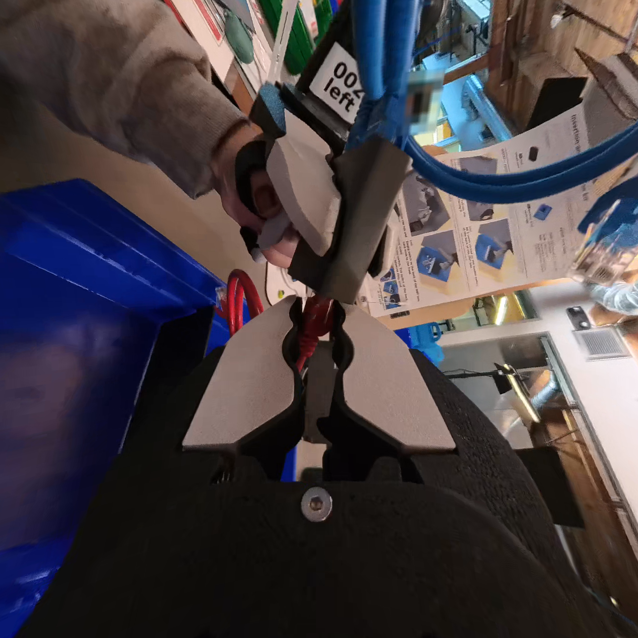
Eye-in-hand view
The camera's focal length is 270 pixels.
the illustrated instruction sheet at x=500, y=214 range from camera: 20.9 inches.
depth of the blue bin at x=86, y=276: 8.8 inches.
point x=576, y=547/point x=66, y=185 farther from lens: Point x=576, y=547.
